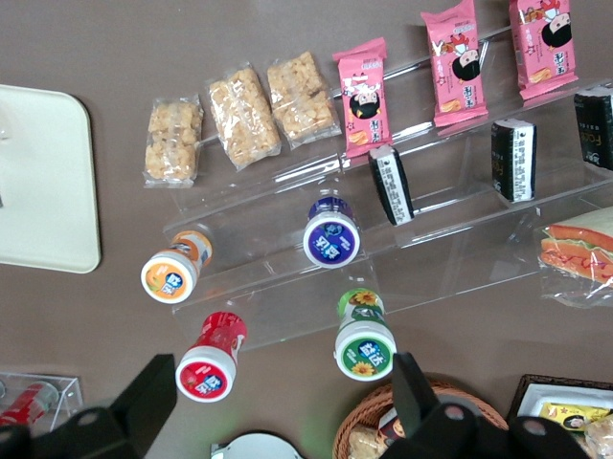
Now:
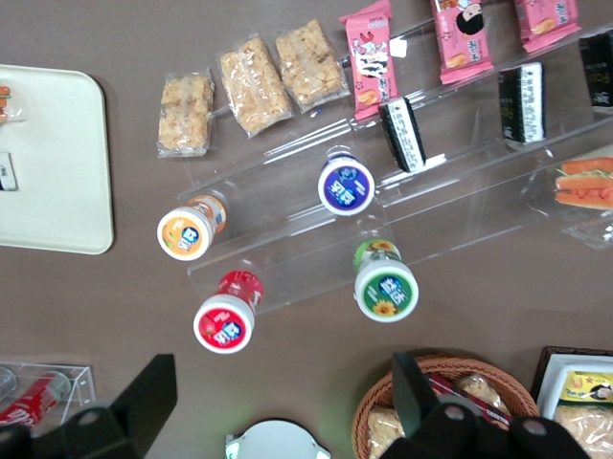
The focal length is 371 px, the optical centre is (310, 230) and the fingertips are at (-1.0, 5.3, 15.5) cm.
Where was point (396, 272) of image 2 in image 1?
[375, 337]
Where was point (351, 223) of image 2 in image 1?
[335, 271]
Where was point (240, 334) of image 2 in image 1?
[221, 385]
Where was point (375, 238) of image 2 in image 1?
[359, 287]
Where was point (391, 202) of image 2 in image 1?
[376, 250]
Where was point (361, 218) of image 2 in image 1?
[345, 267]
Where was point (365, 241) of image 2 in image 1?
[349, 289]
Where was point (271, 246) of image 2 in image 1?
[256, 288]
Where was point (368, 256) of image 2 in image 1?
[350, 311]
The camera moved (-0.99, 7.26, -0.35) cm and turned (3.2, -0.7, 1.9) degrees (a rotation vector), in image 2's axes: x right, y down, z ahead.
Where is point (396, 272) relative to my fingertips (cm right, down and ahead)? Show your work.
In image 1: (375, 337)
Lens distortion: small
Without the rotation = (375, 337) rotated by (-3.2, 0.7, -1.9) degrees = (385, 358)
Parallax in y = 358 - 272 = 86 px
Pixels from centre = 358 - 230 = 128 px
Depth = (focal length × move down - pixels from centre × move ahead) / parallax = (371 × 7.26 - 128 × (-0.35)) / 86 = (2693.46 - (-44.8)) / 86 = 2738.26 / 86 = 31.8 cm
Right of the camera = (x - centre x) × depth / focal length = (396 - 310) × 31.8 / 371 = 7.4 cm
Down from the camera = (y - centre y) × depth / focal length = (272 - 230) × 31.8 / 371 = 3.6 cm
Offset = (right, down, depth) - fingertips = (7.4, 3.6, 31.8) - (-1.0, 5.3, 15.5) = (8.4, -1.7, 16.3) cm
If I closed now, would that point be between the fingertips? no
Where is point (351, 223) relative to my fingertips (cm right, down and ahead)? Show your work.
In image 1: (335, 271)
Lens distortion: small
Without the rotation = (335, 271) rotated by (-3.2, 0.7, -1.9) degrees = (341, 291)
Parallax in y = 291 - 223 = 68 px
Pixels from centre = 291 - 230 = 61 px
Depth = (focal length × move down - pixels from centre × move ahead) / parallax = (371 × 7.26 - 61 × (-0.35)) / 68 = (2693.46 - (-21.35)) / 68 = 2714.81 / 68 = 39.9 cm
Right of the camera = (x - centre x) × depth / focal length = (351 - 310) × 39.9 / 371 = 4.4 cm
Down from the camera = (y - centre y) × depth / focal length = (223 - 230) × 39.9 / 371 = -0.8 cm
Offset = (right, down, depth) - fingertips = (4.4, -0.8, 39.9) - (-1.0, 5.3, 15.5) = (5.4, -6.1, 24.4) cm
If I closed now, would that point be between the fingertips? no
